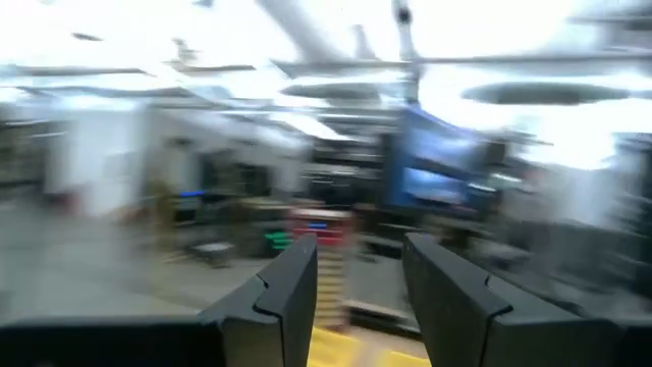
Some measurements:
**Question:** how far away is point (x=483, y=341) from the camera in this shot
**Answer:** 0.2 feet

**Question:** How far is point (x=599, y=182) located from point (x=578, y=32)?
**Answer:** 4.0 feet

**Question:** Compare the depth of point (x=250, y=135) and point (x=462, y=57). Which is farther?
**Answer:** Point (x=250, y=135)

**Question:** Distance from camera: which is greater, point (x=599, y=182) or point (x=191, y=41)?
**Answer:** Point (x=191, y=41)

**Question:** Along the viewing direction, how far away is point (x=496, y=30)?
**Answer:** 8.8 feet

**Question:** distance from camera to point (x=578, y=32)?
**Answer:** 8.3 feet

